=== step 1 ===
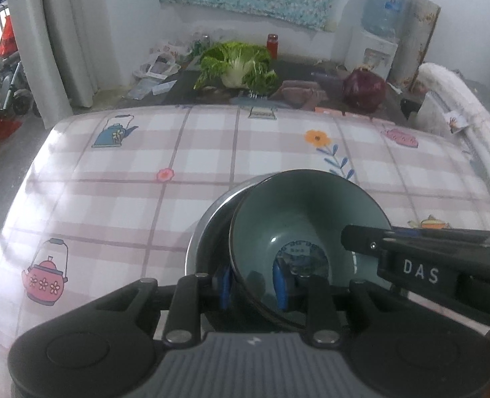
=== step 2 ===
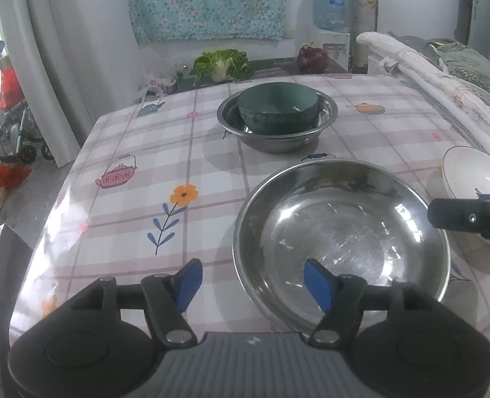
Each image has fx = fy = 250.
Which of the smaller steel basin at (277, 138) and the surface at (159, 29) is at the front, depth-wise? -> smaller steel basin at (277, 138)
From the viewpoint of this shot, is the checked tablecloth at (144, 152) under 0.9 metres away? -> yes
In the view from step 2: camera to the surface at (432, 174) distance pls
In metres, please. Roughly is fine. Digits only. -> 0.27
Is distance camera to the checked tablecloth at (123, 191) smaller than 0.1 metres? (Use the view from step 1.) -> no
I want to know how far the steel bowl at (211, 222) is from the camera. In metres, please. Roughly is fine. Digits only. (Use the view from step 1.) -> 0.18
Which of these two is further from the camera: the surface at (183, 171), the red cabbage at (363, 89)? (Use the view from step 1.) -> red cabbage at (363, 89)
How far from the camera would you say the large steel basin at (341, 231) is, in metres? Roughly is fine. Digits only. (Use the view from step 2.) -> 0.23
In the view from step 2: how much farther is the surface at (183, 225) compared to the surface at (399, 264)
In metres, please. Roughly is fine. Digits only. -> 0.07
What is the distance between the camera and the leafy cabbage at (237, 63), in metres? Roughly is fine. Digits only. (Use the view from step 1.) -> 0.44
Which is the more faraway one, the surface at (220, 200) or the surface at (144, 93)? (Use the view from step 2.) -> surface at (144, 93)
